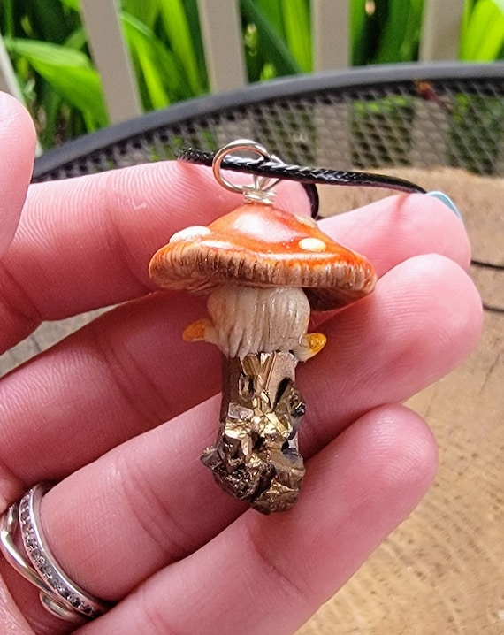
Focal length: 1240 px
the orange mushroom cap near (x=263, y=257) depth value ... 15.4 centimetres
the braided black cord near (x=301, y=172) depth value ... 17.5 centimetres
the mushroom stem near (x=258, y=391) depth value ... 16.8 centimetres
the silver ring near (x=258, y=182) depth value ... 18.1 centimetres
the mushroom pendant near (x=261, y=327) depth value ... 16.6 centimetres
